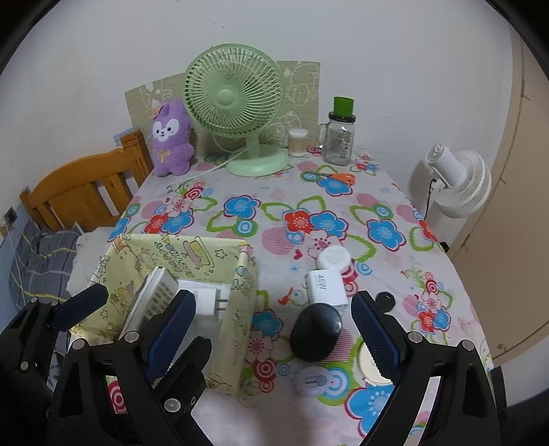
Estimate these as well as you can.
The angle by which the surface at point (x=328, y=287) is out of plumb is 90°.
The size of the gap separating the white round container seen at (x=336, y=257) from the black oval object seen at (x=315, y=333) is 6.9 centimetres.
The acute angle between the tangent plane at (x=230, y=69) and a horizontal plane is 80°.
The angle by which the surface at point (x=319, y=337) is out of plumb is 65°.
